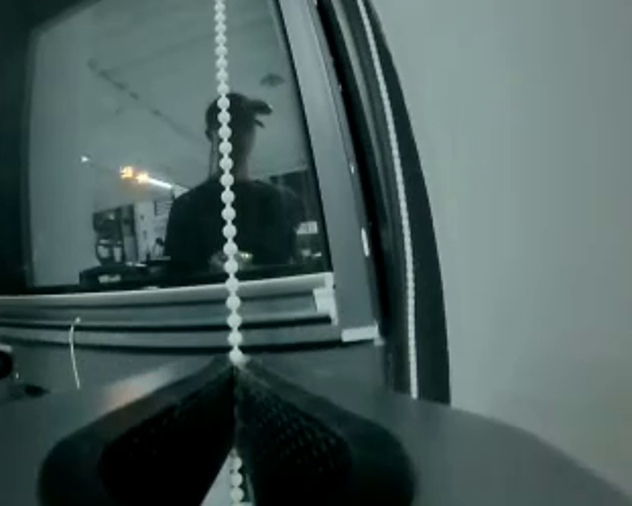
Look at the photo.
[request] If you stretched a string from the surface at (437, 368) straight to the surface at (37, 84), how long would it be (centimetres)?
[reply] 63.0
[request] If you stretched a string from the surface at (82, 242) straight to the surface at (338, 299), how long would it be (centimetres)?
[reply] 31.7
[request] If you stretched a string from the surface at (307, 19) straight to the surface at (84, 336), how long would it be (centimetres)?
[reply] 44.9
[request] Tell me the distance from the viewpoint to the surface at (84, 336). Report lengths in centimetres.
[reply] 30.5
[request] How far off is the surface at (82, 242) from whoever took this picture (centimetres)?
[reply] 31.7
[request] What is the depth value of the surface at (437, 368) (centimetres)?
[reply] 26.0
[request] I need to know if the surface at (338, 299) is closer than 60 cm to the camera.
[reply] yes
